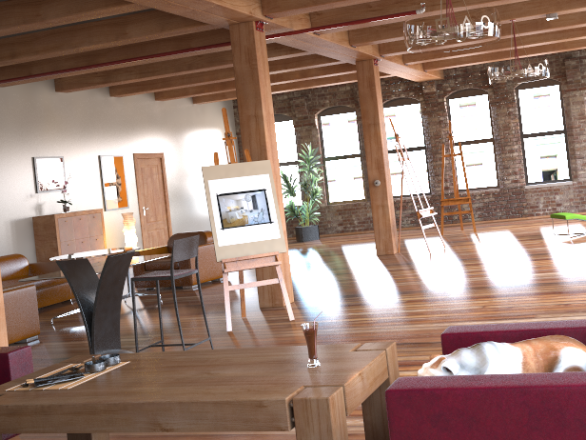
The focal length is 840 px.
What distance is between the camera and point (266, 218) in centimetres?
835

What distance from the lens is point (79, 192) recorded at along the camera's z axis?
1395cm

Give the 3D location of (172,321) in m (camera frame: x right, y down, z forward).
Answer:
(-1.25, 1.05, 9.06)

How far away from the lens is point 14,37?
33.4 ft

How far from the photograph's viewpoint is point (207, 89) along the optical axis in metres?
15.8

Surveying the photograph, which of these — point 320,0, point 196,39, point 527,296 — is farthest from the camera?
point 196,39

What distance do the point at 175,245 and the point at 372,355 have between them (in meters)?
3.18

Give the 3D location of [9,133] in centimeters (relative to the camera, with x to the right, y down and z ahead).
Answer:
(-410, -126, 1256)

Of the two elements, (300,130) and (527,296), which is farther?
(300,130)

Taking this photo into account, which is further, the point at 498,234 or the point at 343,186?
the point at 343,186

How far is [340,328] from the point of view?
749 centimetres

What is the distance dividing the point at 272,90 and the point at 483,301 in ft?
32.2

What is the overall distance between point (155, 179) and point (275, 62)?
12.5 ft

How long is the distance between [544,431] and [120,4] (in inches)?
249

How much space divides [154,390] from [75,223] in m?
10.0

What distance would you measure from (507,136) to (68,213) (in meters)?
8.91

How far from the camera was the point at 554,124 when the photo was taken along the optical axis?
16846mm

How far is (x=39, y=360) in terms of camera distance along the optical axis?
7741 millimetres

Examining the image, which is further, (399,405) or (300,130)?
(300,130)

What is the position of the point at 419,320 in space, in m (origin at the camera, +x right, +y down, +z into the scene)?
(1.11, 0.87, 7.37)

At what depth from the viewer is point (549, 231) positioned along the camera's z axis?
45.4ft

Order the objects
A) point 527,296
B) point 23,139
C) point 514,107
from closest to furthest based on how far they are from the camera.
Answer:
point 527,296, point 23,139, point 514,107

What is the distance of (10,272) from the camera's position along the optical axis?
11873 millimetres
